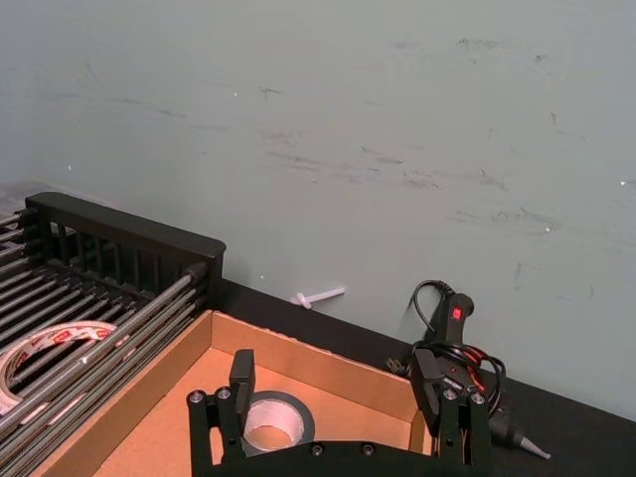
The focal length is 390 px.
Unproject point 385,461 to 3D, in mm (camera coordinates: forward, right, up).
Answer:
(115, 19, -64)

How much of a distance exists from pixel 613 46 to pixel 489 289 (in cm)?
21.4

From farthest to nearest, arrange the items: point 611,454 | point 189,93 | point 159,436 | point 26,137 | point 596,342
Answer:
point 26,137
point 189,93
point 596,342
point 611,454
point 159,436

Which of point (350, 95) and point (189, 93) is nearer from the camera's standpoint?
point (350, 95)

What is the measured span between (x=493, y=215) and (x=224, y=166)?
27.9 cm

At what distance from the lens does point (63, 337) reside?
32.0 cm

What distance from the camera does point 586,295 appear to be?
0.343m

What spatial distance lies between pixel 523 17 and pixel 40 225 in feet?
1.552

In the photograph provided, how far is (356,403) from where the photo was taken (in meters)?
0.329

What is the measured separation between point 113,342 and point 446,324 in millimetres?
265

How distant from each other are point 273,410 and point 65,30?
0.474m

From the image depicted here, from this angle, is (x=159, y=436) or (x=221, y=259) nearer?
(x=159, y=436)

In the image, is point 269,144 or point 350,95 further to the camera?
point 269,144

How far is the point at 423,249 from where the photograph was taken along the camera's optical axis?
38.2 centimetres

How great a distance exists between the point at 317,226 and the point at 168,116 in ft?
0.679

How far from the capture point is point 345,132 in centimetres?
36.9

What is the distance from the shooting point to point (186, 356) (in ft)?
1.056

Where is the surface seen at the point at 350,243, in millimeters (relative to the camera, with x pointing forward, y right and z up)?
(408, 31, 0)

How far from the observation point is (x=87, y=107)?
46.9 cm

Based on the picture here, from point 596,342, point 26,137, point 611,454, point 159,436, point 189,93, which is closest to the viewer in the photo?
point 159,436

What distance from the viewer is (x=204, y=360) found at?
0.346 meters

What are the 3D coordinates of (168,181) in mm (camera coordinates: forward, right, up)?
(465, -181, 75)

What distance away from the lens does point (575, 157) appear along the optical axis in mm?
310
